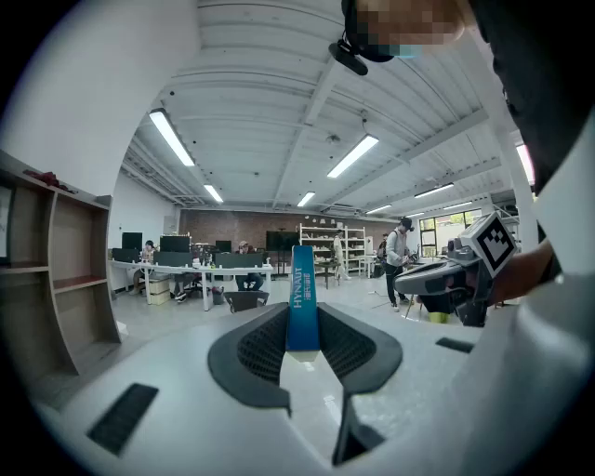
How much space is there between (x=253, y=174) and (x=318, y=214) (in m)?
2.963

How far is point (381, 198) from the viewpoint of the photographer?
454.9cm

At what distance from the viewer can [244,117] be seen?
144.9cm

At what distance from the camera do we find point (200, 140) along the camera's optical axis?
175.7cm

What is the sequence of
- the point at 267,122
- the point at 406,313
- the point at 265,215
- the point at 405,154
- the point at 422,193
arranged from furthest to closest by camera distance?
the point at 265,215 → the point at 422,193 → the point at 405,154 → the point at 406,313 → the point at 267,122

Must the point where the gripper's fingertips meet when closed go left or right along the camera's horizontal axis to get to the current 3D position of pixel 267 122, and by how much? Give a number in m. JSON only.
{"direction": "left", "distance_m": 0.424}

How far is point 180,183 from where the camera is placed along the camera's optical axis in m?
2.785

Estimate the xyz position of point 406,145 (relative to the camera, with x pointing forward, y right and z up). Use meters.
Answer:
(1.836, 1.870, 1.579)

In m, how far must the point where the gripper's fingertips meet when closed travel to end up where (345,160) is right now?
2.336

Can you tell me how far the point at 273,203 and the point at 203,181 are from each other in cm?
231.2

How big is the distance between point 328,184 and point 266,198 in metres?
2.119

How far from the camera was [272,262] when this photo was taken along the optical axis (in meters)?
4.896

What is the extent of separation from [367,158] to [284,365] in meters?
3.465

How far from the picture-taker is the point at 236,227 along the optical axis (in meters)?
4.694

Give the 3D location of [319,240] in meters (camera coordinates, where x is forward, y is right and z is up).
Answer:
(5.283, 0.751, -0.177)

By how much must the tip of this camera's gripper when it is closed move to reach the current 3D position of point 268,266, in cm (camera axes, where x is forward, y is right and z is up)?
(245.9, -60.0, -52.7)

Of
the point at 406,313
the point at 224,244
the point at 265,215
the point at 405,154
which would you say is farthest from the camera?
the point at 265,215

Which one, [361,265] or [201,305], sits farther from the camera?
[361,265]

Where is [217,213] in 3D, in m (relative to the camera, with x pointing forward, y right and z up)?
(4.559, -2.952, 0.800)

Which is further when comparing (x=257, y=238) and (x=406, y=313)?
(x=257, y=238)

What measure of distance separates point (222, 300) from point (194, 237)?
3176mm

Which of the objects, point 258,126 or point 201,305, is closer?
point 258,126

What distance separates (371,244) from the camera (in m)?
5.349

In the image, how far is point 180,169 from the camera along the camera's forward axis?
238.8cm

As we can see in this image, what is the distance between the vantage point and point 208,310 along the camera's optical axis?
199.3 centimetres

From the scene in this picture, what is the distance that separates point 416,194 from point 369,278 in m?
3.106

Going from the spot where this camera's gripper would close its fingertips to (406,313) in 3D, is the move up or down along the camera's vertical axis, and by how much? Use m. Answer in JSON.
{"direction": "down", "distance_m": 1.145}
